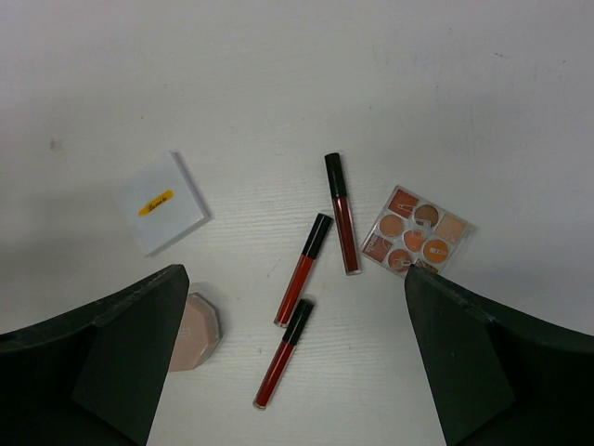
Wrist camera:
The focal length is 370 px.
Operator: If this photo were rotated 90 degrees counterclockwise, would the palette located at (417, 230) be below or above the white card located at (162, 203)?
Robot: above
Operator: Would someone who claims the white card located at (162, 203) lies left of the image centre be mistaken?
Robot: no
